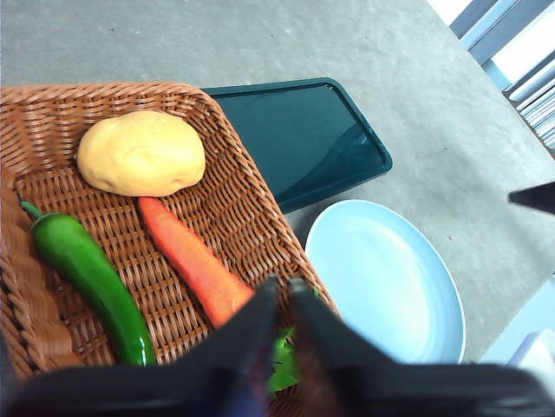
(1) With x increasing rightward in the image, would sorting the list [the carrot, the green pepper at (88, 268)] by ascending x leave it unchanged?
Solution: no
(2) Which direction, right or left as seen by the camera, moves the carrot horizontally farther from the green pepper at (88, 268)?
Solution: right
(3) A scan reads the image's pixels row by row starting from the bottom. Which does it reach first, the potato or the carrot?
Solution: the carrot
